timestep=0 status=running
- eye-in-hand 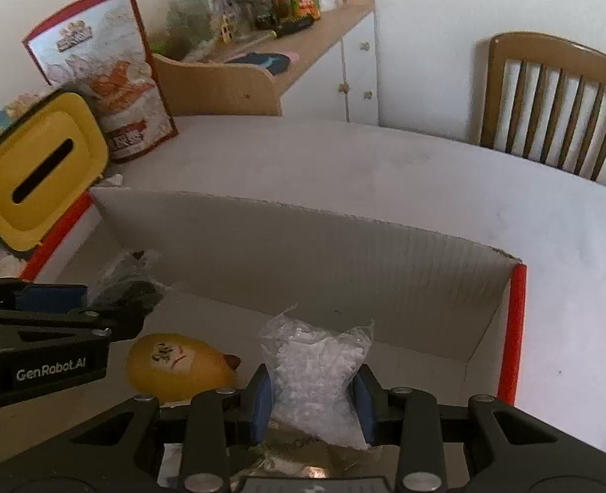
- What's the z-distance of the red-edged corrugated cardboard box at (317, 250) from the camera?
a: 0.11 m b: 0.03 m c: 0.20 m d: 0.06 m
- c
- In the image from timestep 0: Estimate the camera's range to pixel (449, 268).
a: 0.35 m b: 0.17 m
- b
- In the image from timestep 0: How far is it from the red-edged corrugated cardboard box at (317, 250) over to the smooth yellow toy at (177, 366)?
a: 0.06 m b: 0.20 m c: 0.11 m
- c
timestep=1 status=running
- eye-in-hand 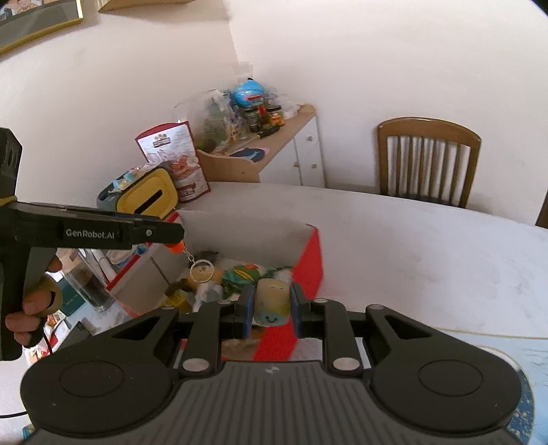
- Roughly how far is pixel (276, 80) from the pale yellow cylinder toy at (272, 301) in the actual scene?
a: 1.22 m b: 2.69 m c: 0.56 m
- a
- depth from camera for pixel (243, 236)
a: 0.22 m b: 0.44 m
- b
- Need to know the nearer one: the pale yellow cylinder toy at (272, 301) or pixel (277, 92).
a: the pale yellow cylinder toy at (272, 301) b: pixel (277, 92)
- a
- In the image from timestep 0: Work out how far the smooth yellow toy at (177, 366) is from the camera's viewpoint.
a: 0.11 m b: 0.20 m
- b
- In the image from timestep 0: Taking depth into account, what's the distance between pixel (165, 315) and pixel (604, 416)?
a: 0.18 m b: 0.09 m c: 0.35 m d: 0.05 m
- c
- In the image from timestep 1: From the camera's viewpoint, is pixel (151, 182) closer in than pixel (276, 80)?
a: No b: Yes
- b
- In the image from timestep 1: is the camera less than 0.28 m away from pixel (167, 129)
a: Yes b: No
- b
